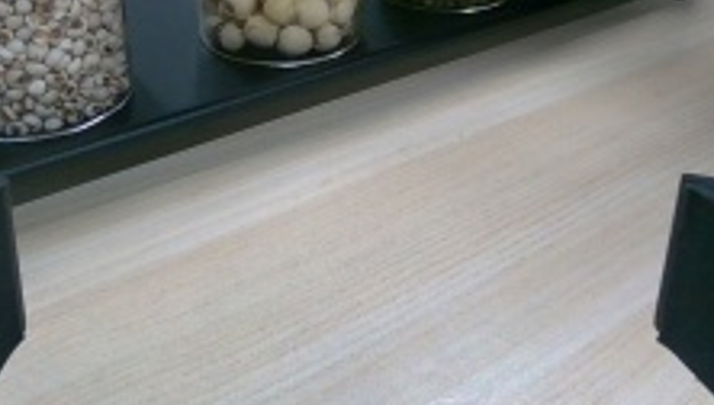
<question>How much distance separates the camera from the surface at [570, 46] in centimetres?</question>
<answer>34.1</answer>
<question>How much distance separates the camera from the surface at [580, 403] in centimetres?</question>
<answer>17.9</answer>
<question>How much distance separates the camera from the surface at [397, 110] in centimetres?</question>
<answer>28.2</answer>
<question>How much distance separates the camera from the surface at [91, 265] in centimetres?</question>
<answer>19.8</answer>
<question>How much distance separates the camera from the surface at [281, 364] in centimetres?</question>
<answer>17.8</answer>
